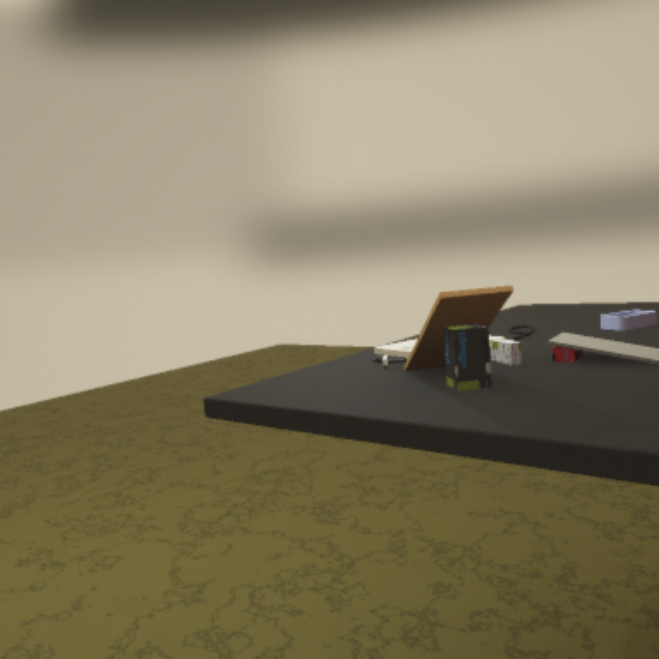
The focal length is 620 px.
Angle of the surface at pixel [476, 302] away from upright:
56 degrees
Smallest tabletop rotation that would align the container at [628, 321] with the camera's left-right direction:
27 degrees
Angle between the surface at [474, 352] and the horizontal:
90 degrees
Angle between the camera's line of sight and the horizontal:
7 degrees
